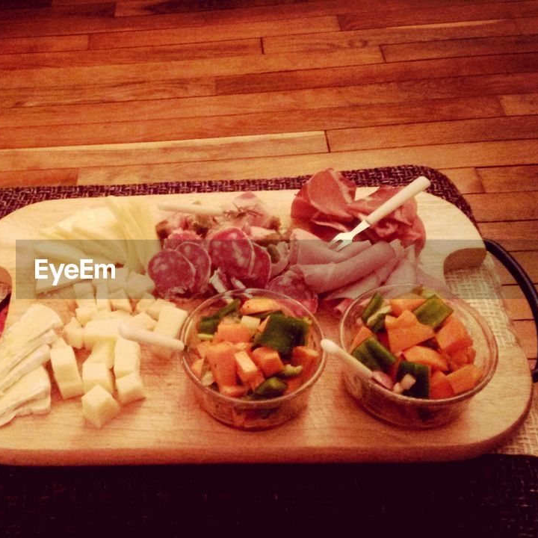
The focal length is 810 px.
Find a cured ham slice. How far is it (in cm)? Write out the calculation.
Pixel: (346, 268)
Edge pixels: (305, 282), (394, 252)
Apparent size = √((394 − 305)² + (282 − 252)²) = 94 px
Real size ≈ 6.6 cm
Distance from the camera = focal length × real size ÷ apparent size = 810 × 6.6 ÷ 94 = 56.9 cm
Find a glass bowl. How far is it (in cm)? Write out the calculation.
Pixel: (414, 405)
Edge pixels: (343, 376), (496, 357)
Apparent size = √((496 − 343)² + (376 − 357)²) = 154 px
Real size ≈ 9.8 cm
Distance from the camera = focal length × real size ÷ apparent size = 810 × 9.8 ÷ 154 = 51.5 cm
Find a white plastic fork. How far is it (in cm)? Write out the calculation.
Pixel: (380, 213)
Edge pixels: (330, 248), (427, 178)
Apparent size = √((427 − 330)² + (248 − 178)²) = 120 px
Real size ≈ 8.6 cm
Distance from the camera = focal length × real size ÷ apparent size = 810 × 8.6 ÷ 120 = 58.0 cm
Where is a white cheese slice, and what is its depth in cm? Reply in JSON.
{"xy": [18, 395], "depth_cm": 53.6}
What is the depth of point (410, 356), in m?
0.502
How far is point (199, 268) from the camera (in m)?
0.577
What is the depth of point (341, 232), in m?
0.605
